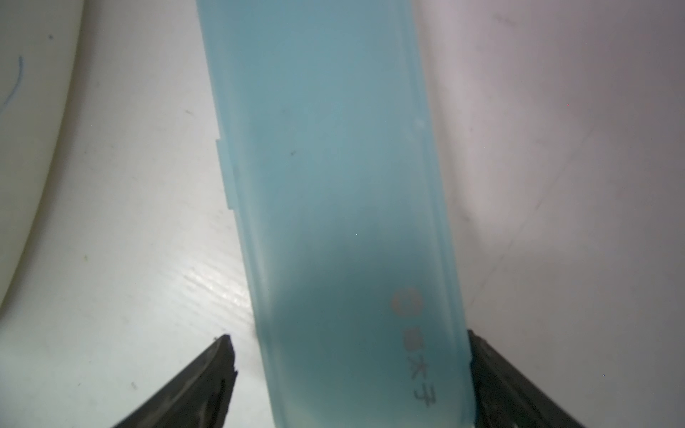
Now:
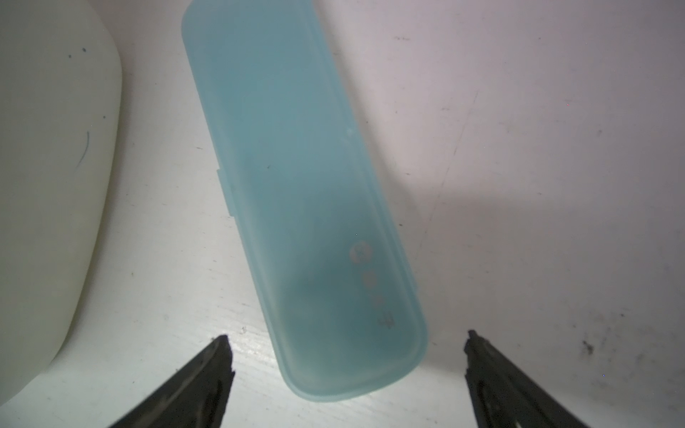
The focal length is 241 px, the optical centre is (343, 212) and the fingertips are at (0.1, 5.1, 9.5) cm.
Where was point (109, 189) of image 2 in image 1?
[61, 139]
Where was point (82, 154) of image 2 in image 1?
[9, 89]
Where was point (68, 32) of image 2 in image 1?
out of view
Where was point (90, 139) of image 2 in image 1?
[25, 67]
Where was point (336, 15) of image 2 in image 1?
out of view
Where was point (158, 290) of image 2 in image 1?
[118, 286]
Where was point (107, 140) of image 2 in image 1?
[56, 72]
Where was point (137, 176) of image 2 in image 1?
[100, 130]
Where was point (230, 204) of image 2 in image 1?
[230, 192]
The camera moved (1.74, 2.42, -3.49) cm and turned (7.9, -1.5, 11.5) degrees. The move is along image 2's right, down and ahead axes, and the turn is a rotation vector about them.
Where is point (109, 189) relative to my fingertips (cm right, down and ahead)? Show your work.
Same point in image 1: (61, 139)
Lens distortion: small
With the camera's turn undone = (61, 139) rotated by (-7.9, 1.5, -11.5) degrees = (74, 229)
Parallax in y = 229 - 189 = 40 px
Pixels from centre = 229 - 212 = 17 px
Depth = (focal length * move down - pixels from centre * move ahead) / parallax = (241 * 2.42 - 17 * (-3.49)) / 40 = (583.22 - (-59.33)) / 40 = 642.55 / 40 = 16.1 cm
Right of the camera = (x - centre x) * depth / focal length = (109 - 343) * 16.1 / 241 = -15.6 cm
Down from the camera = (y - centre y) * depth / focal length = (189 - 212) * 16.1 / 241 = -1.5 cm
Offset = (right, down, depth) - fingertips = (-15.6, -1.5, 16.1) - (0.1, 5.1, 9.5) = (-15.7, -6.6, 6.6) cm
Is that point where the fingertips would close? no
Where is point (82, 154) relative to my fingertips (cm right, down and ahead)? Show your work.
Same point in image 1: (9, 89)
Lens distortion: small
With the camera's turn undone = (9, 89) rotated by (-7.9, 1.5, -11.5) degrees = (26, 193)
Parallax in x = 26 - 82 = -56 px
Pixels from centre = 26 - 343 = -317 px
Depth = (focal length * move right - pixels from centre * move ahead) / parallax = (241 * 1.74 - (-317) * (-3.49)) / (-56) = (419.34 - 1106.33) / (-56) = -686.99 / (-56) = 12.3 cm
Right of the camera ~ -13.4 cm
Down from the camera ~ -2.8 cm
Offset = (right, down, depth) - fingertips = (-13.4, -2.8, 12.3) - (0.1, 5.1, 9.5) = (-13.5, -7.9, 2.8) cm
Is that point where the fingertips would close? no
